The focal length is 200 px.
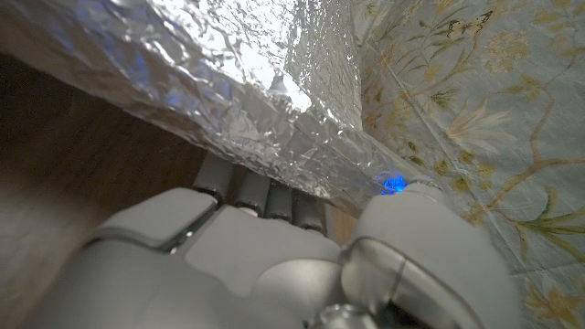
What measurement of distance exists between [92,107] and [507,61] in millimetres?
630

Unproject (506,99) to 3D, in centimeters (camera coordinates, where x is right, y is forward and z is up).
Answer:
(39.9, 38.3, 12.7)

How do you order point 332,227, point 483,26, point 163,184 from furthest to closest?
point 483,26
point 332,227
point 163,184

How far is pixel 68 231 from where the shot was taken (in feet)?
0.32

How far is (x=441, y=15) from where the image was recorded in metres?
0.55

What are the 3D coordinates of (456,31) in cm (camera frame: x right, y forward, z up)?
(39.4, 49.8, 31.8)

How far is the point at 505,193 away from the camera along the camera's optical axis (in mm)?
348

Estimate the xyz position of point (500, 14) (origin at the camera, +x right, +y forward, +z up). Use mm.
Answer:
(440, 436, 313)

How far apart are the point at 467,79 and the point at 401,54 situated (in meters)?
0.23

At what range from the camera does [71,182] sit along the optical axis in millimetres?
105

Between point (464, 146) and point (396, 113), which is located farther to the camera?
point (396, 113)

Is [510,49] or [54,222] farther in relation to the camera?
[510,49]

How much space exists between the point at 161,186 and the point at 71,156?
0.145 ft

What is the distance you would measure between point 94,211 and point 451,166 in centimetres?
53.1

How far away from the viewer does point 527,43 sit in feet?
1.26

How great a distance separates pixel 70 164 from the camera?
0.11 m

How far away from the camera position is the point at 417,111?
0.52 m

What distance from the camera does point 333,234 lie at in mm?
268

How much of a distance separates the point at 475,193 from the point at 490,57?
27.3 cm

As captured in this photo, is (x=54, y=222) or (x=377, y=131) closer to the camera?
(x=54, y=222)

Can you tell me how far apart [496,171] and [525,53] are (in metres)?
0.22

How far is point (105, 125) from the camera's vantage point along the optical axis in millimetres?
128

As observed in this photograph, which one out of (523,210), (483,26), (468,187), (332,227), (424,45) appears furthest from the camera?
(424,45)
